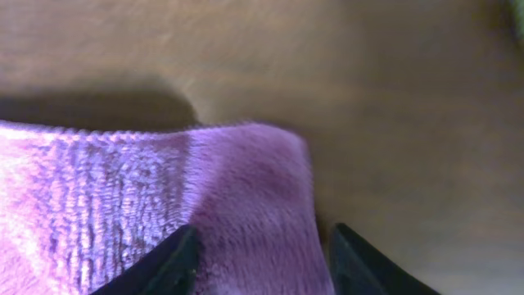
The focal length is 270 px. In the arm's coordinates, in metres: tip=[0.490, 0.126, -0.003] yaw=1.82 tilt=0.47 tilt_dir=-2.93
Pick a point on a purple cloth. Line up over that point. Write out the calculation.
Purple cloth: at (102, 189)
Where the gripper would land: (259, 242)
Offset right in the image ~ -0.055 m
Offset up in the image ~ 0.018 m
Image right, in the arm's axes = (cos(yaw), sin(yaw)) = (cos(1.82), sin(1.82)) = (-0.247, 0.969)
Image up, in the arm's axes = (-sin(yaw), cos(yaw)) = (-0.969, -0.247)
Move = offset right * image right + offset up * image up = -0.055 * (-0.247, 0.969) + 0.018 * (-0.969, -0.247) = (-0.004, -0.058) m
Goal = tip + move = (0.490, 0.126) + (-0.004, -0.058) = (0.486, 0.068) m
Distance to move = sqrt((-0.004)**2 + (-0.058)**2) = 0.058 m
Lined up already (within 0.02 m)? 0.058 >= 0.02, so no
